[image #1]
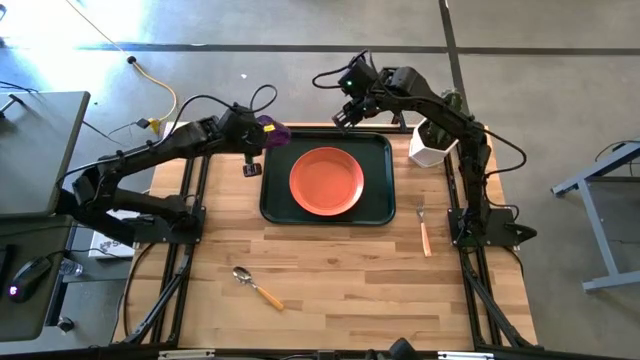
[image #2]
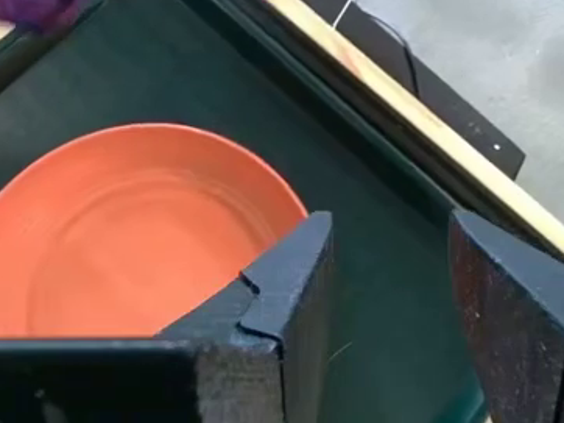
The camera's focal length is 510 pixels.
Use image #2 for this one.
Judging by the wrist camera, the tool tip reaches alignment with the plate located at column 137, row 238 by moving down.
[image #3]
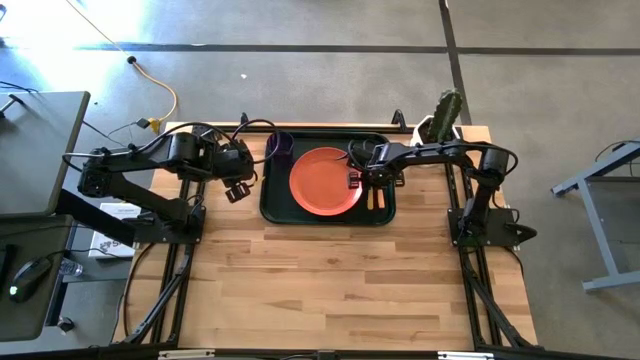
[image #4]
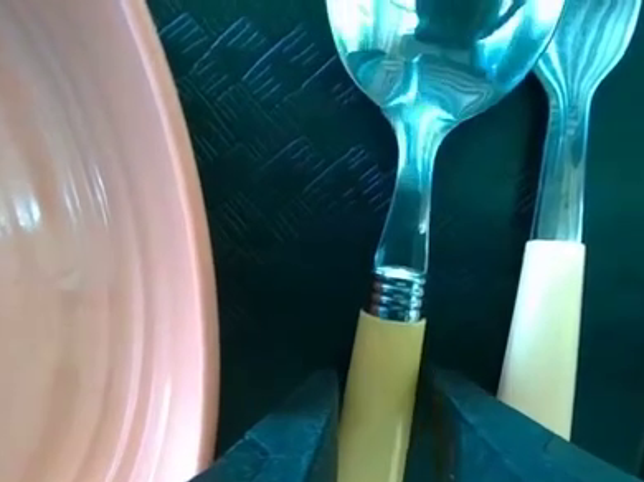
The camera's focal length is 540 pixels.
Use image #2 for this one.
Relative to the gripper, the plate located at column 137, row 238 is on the left.
